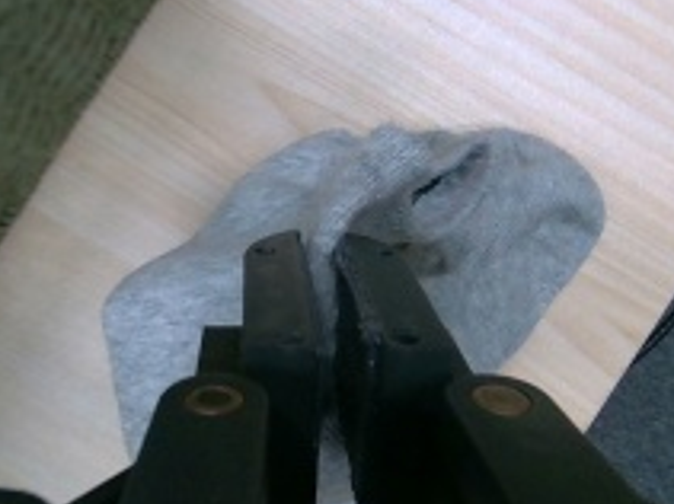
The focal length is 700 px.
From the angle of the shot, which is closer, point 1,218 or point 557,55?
point 1,218

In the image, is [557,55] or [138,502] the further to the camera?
[557,55]

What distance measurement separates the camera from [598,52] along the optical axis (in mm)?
221

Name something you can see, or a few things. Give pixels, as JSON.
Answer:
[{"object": "grey sock", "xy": [493, 208]}]

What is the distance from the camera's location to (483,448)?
0.218 feet

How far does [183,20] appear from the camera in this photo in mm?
208

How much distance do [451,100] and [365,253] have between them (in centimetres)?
12.3

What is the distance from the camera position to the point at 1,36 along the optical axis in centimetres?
12.9

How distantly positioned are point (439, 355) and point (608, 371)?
17.0cm

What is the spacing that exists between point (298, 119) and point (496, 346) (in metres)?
0.089

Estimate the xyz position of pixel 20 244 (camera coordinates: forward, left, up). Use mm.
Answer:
(209, 100, 3)

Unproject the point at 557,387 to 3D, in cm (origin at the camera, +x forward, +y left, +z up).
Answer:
(23.0, -6.9, -4.3)

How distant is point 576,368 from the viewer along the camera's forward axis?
0.230m

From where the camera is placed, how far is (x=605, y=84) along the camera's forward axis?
22.2cm

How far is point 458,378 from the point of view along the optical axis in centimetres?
8.0

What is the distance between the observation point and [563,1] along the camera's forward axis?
0.717 feet

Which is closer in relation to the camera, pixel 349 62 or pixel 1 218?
pixel 1 218

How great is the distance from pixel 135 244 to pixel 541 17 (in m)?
0.143
